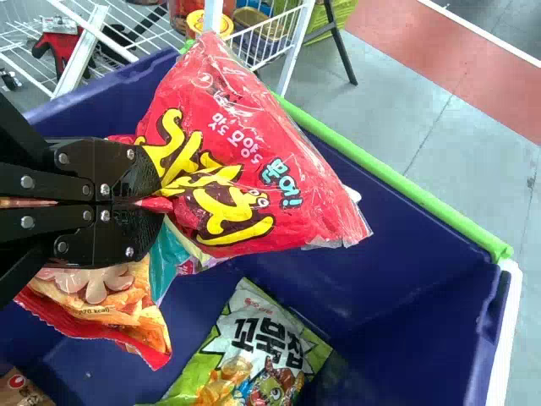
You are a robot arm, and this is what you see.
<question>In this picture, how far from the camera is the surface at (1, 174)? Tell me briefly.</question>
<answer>I'd say 95 mm.</answer>
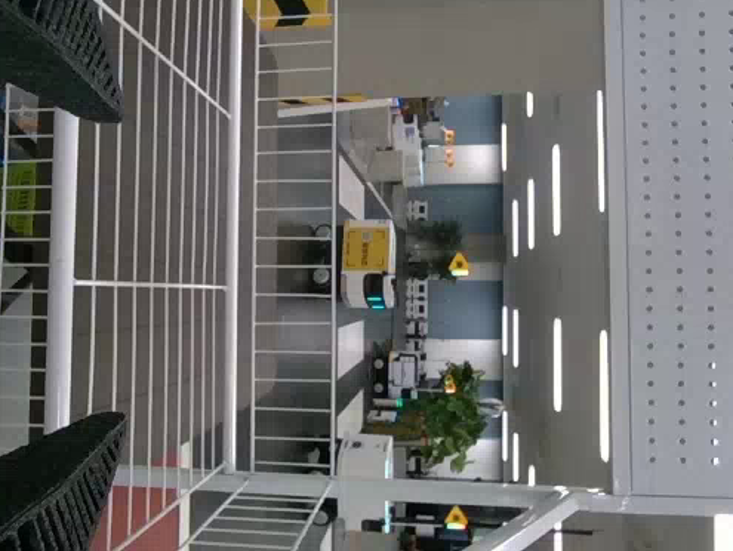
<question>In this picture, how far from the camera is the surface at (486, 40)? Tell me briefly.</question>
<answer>I'd say 1821 mm.</answer>
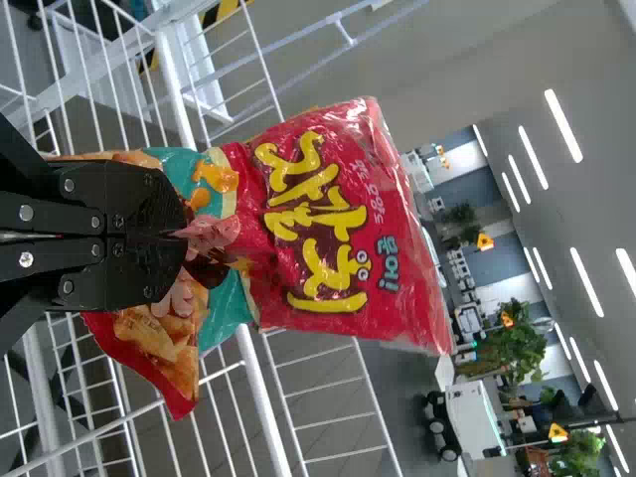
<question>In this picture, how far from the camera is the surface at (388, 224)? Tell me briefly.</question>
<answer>I'd say 214 mm.</answer>
